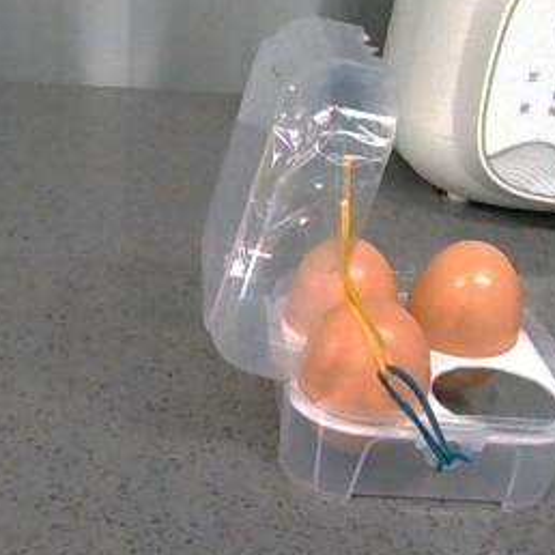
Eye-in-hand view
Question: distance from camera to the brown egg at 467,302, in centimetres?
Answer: 29.7 cm.

